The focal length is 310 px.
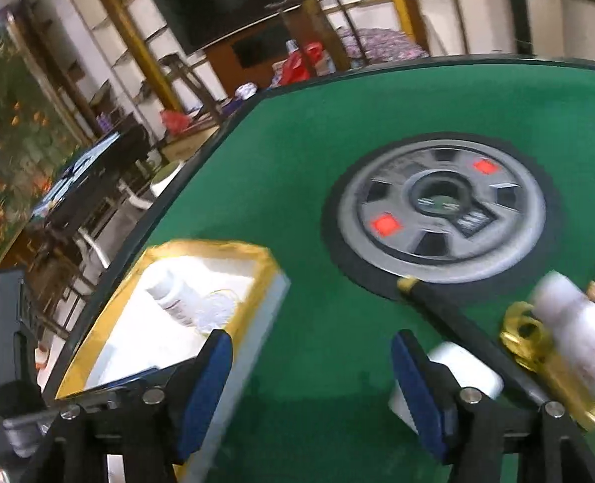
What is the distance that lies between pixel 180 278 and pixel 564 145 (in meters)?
0.42

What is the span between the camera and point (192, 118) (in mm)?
2470

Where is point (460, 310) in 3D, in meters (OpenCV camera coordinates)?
(0.107, 0.045, 0.178)

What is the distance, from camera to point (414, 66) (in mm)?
513

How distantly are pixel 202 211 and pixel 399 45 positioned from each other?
69.97 inches

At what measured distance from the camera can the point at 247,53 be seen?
81.94 inches

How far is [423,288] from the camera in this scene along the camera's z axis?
0.20 metres

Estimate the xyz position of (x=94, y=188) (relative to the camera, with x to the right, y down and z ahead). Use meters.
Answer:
(-1.115, -0.297, 1.403)

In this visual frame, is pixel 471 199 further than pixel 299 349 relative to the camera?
Yes

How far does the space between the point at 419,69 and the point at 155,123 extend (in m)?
2.91

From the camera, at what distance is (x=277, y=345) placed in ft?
0.75

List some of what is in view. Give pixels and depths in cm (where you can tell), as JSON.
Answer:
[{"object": "white bottle", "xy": [587, 341]}, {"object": "black stick", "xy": [468, 336], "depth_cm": 16.2}, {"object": "table", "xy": [314, 157], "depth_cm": 40.1}, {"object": "white roll", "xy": [463, 371], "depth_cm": 13.3}, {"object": "round grey dial panel", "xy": [443, 211], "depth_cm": 25.0}, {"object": "tray", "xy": [259, 311], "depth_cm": 22.6}]

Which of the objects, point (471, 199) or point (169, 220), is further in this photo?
point (169, 220)

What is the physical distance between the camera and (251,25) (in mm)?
1874

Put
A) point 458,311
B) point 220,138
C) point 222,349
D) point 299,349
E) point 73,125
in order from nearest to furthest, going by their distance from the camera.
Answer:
point 222,349, point 458,311, point 299,349, point 220,138, point 73,125

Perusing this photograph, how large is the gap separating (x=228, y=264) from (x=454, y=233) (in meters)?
0.20

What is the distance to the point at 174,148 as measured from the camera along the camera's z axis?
2.50 meters

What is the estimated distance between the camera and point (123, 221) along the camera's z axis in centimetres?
245.1
